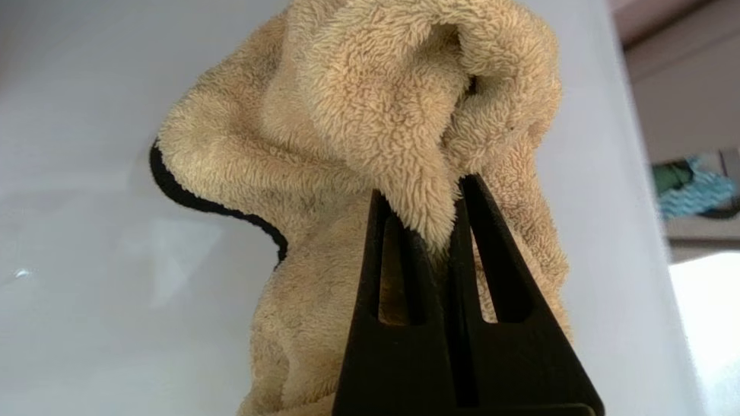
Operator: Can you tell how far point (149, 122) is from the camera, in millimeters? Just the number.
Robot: 197
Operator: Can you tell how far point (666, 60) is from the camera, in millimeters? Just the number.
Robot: 575
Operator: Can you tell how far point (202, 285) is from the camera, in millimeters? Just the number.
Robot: 189
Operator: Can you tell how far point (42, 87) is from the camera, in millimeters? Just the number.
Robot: 192
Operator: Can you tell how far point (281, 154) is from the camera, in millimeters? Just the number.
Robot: 131
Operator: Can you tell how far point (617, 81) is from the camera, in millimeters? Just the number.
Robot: 242
